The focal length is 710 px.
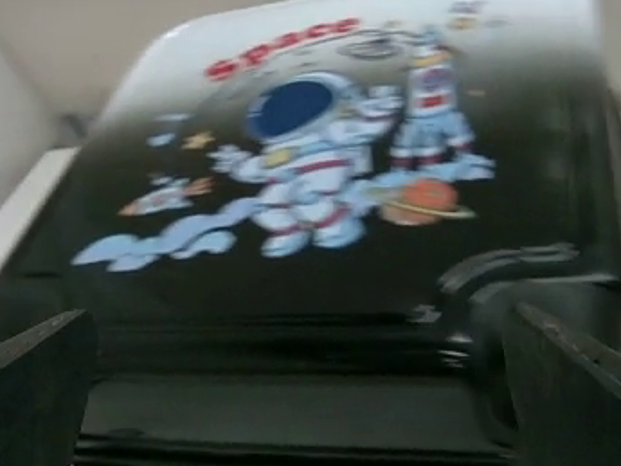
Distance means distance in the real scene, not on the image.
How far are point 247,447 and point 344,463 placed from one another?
0.180 ft

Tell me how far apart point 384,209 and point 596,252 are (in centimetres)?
11.1

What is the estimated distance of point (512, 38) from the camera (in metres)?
0.464

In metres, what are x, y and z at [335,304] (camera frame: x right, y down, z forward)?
(0.012, 0.034, 0.341)

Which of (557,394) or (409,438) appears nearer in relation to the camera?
(557,394)

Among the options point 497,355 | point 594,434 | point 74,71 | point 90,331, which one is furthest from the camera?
point 74,71

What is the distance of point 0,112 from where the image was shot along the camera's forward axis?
3.357ft

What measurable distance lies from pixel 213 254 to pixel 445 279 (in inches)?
5.33

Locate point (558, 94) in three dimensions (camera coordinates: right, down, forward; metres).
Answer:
(0.143, -0.080, 0.406)

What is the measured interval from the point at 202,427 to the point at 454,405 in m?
0.147

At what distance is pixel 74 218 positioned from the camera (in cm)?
46.4

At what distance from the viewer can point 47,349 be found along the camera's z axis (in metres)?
0.126

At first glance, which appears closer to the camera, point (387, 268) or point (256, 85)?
point (387, 268)

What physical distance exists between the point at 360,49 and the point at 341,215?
0.178 meters

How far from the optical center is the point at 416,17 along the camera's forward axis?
525 millimetres

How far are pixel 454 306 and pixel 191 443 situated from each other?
0.181 m

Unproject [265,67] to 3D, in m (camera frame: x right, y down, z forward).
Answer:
(-0.034, -0.125, 0.537)

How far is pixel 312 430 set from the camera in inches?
14.35

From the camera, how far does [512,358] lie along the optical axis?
0.485 ft

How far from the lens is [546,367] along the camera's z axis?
0.123m

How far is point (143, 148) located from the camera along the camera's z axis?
19.72 inches

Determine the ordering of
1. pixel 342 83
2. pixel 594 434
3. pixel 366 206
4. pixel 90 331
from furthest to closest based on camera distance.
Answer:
pixel 342 83 > pixel 366 206 > pixel 90 331 > pixel 594 434

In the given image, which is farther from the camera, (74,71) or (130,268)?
(74,71)
